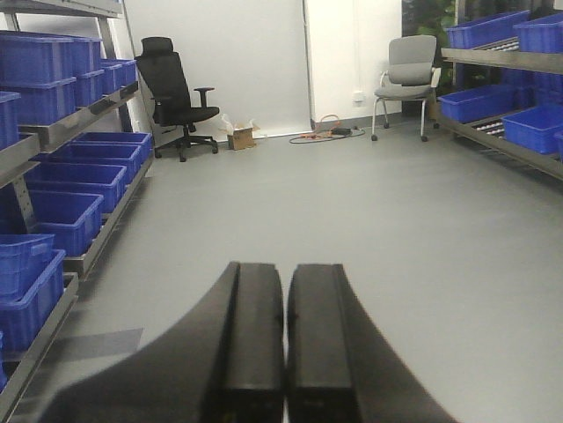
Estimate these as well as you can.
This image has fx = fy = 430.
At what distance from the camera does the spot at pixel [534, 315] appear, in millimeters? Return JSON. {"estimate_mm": 1518}
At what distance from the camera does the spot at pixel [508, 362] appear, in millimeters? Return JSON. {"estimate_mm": 1333}
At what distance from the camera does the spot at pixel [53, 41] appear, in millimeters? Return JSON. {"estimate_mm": 1657}
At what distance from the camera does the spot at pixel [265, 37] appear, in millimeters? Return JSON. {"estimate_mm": 4340}
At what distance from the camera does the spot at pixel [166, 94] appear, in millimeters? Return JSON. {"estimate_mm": 4150}
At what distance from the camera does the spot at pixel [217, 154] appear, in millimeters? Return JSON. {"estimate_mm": 4127}
